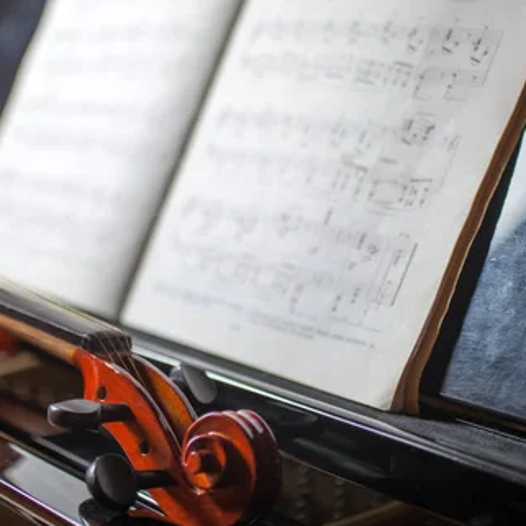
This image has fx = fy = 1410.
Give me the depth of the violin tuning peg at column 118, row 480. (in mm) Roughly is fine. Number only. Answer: 530
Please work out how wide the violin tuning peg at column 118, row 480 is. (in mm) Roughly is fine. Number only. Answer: 20
